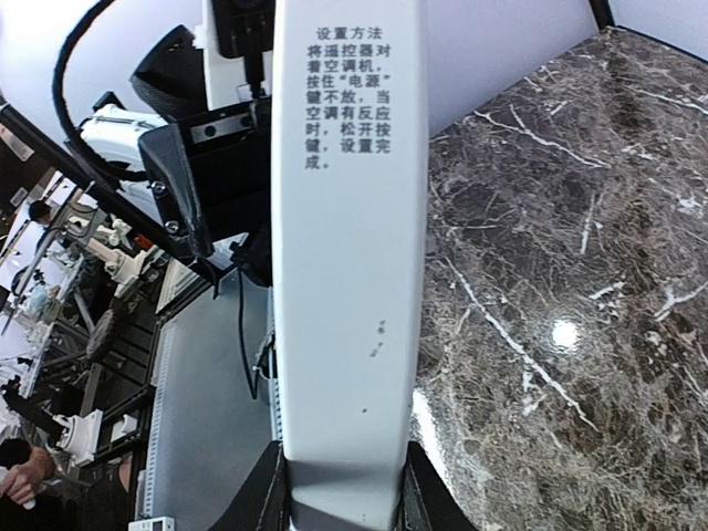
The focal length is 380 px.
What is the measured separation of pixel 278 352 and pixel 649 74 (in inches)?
25.53

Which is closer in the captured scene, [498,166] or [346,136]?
[346,136]

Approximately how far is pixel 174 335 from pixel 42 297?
2840 millimetres

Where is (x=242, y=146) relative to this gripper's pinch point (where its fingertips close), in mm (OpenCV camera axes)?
(-53, -115, 95)

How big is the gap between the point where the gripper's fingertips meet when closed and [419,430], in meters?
0.306

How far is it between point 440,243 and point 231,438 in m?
0.421

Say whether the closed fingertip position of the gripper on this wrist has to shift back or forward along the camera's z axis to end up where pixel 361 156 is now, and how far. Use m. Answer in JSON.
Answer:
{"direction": "back", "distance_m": 0.024}

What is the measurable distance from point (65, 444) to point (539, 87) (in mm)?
1311

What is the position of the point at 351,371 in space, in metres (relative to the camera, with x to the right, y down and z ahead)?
(0.002, 0.022, 0.078)

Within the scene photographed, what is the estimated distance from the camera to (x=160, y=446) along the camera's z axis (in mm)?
627

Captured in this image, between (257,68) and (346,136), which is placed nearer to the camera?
(346,136)

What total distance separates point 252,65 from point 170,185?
0.281ft

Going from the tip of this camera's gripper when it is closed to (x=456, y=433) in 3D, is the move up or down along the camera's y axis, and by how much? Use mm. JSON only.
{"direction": "down", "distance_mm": 113}

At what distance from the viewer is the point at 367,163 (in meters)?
0.070

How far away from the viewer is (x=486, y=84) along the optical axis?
627mm

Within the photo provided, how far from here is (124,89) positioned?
53.5 centimetres

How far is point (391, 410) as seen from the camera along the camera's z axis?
0.079m

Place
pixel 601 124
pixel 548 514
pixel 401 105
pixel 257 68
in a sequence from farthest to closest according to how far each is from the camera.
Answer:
pixel 601 124 → pixel 548 514 → pixel 257 68 → pixel 401 105

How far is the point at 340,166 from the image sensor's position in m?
0.070

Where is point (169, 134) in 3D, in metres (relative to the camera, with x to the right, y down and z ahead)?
(-0.076, -0.058, 0.148)

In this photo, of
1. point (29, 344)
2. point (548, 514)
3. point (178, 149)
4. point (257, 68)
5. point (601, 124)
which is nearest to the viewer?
point (178, 149)

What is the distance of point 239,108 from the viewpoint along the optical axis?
7.11 inches

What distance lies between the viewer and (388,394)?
7.9 centimetres

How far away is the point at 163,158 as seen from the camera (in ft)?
0.457

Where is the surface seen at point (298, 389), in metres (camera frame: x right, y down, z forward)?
(-0.010, 0.027, 0.079)

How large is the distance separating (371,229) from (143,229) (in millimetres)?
777
